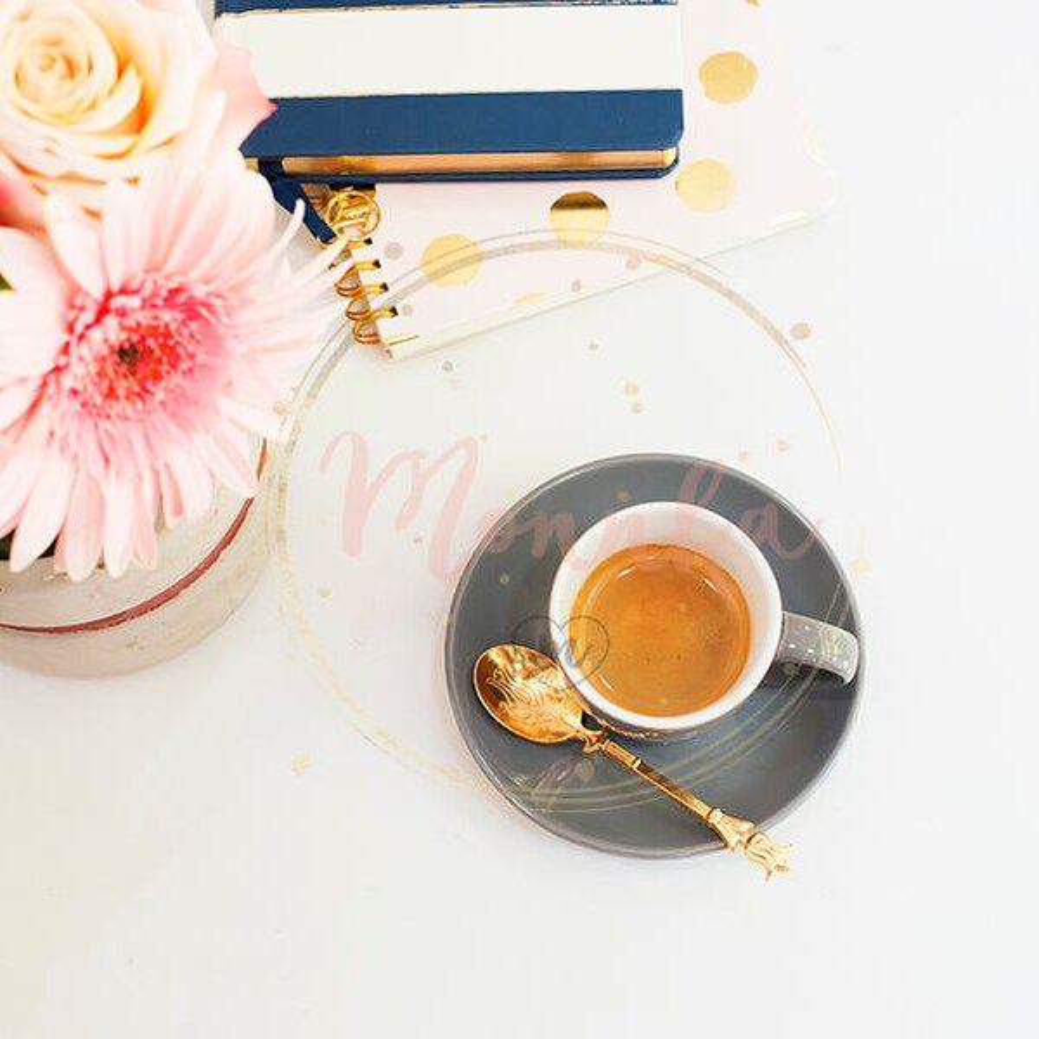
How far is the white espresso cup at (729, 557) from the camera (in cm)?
52.8
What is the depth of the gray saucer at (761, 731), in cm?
55.9
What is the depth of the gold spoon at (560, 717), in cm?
55.3
